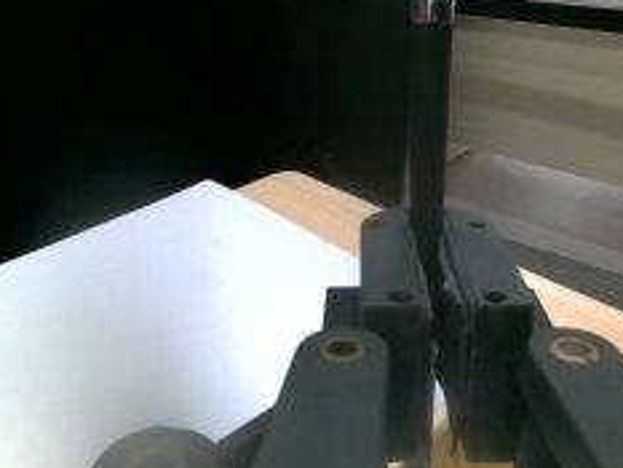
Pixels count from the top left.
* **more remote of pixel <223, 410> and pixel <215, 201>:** pixel <215, 201>
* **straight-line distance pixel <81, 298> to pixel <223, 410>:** 18.2 centimeters
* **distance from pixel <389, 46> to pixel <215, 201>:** 81.2 centimeters
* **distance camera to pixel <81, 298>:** 47.1 centimeters
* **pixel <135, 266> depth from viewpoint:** 50.3 centimeters
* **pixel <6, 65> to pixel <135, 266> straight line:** 48.2 centimeters
